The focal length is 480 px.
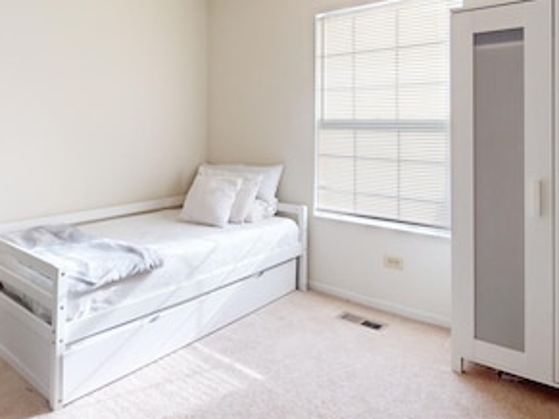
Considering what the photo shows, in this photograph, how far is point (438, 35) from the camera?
319cm

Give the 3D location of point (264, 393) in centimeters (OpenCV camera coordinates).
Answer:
(-10, 87, 236)

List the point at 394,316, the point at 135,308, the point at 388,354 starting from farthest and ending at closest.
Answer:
the point at 394,316, the point at 388,354, the point at 135,308

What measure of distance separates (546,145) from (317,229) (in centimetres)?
179

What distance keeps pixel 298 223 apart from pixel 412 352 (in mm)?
1288

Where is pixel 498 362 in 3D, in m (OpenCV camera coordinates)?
(1.02, 0.73, 2.58)

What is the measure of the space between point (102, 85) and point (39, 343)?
2.02 metres

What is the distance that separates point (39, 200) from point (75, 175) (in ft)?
1.09

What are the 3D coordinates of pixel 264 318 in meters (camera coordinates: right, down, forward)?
(-0.13, 0.71, 3.27)

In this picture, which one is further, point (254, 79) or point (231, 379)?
point (254, 79)

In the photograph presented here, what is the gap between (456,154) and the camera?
2.57m

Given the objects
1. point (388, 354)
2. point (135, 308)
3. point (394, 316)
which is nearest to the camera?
point (135, 308)

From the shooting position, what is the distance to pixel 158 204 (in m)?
3.94

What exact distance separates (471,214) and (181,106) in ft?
8.38

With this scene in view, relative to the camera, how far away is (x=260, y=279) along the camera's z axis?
134 inches

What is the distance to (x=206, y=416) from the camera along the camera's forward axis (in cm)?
213

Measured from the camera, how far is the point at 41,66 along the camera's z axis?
117 inches

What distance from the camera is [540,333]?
8.05ft

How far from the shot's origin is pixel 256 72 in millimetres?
3993

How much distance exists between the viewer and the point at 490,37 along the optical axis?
2.44 m

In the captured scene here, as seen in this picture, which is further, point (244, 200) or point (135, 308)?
point (244, 200)

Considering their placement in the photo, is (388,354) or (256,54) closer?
(388,354)

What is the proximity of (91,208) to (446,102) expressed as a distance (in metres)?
2.55
